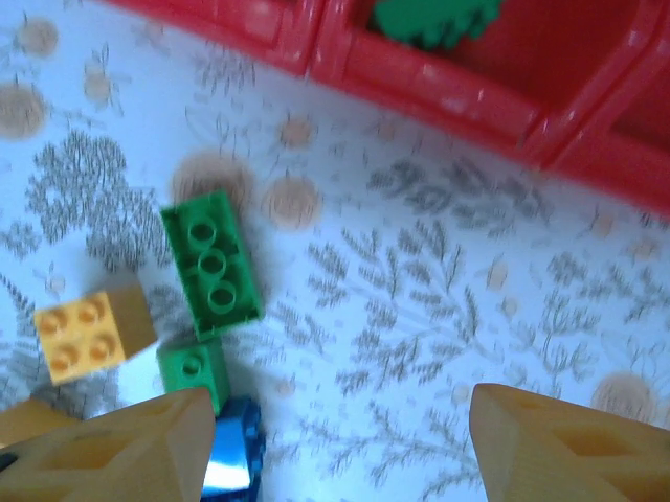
Prompt: Say the depth of the bin at x=492, y=94.
Response: 18.1cm.

Prompt: How far away from the viewer does the long green lego at x=211, y=265 sit?
Response: Estimated at 19.6cm.

Prompt: Distance of the surface at x=598, y=380 from camera < 40cm? Return a boolean.
Response: True

Prompt: Say the depth of the surface at x=282, y=328.
Response: Close to 21.7cm.

Prompt: hey which is further back, the surface at x=608, y=65 or the surface at x=180, y=161
Response: The surface at x=180, y=161 is the farther one.

Prompt: For this image, is the surface at x=186, y=477 less than 10cm away from the camera? Return a boolean.
Response: True

Prompt: Depth to the surface at x=120, y=420, please.
Response: The camera is 7.3cm from the surface at x=120, y=420.

